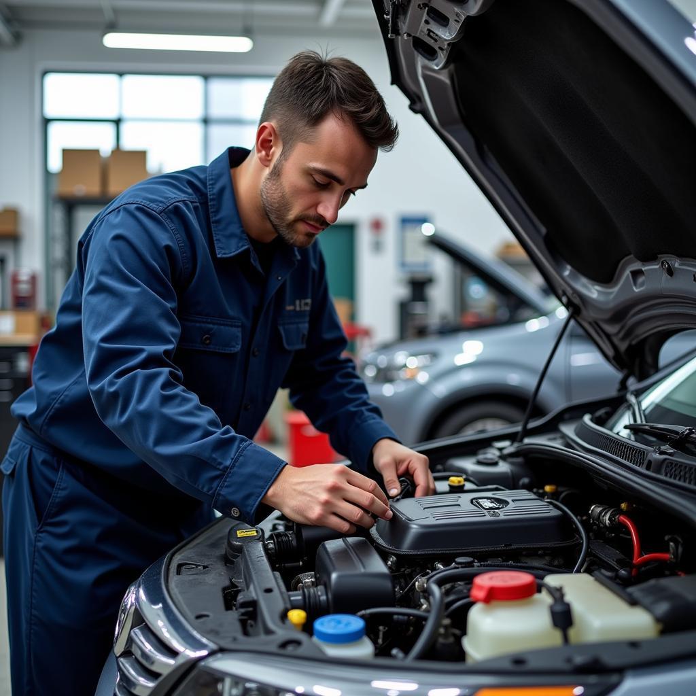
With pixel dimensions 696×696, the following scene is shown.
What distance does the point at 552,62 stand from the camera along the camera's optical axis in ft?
4.19

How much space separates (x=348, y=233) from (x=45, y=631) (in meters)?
8.66

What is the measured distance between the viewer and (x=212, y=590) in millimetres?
1174

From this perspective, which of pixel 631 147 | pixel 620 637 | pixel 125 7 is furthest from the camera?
pixel 125 7

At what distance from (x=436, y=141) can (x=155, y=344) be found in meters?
9.07

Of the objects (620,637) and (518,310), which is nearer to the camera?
(620,637)

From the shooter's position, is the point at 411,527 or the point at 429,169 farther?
the point at 429,169

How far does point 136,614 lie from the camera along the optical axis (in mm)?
1180

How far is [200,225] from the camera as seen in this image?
1531 mm

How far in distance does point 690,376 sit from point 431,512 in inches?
28.9

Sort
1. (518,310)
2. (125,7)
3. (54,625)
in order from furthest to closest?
(125,7)
(518,310)
(54,625)

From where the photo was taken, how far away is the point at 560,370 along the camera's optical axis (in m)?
4.07

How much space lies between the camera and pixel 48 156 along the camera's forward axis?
371 inches

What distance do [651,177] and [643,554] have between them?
0.65m

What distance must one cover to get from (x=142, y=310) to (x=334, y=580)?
22.3 inches

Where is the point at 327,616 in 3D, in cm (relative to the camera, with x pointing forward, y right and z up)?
(99, -3, -36)

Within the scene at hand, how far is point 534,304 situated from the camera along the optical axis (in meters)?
4.42

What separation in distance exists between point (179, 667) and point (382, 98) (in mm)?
1144

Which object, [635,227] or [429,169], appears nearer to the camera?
[635,227]

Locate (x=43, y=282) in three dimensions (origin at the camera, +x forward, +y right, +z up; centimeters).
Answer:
(932, -381, 82)

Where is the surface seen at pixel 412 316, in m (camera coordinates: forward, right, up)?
(7.15, 0.62, 0.30)

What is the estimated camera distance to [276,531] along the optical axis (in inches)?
54.9

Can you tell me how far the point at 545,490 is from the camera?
157 cm
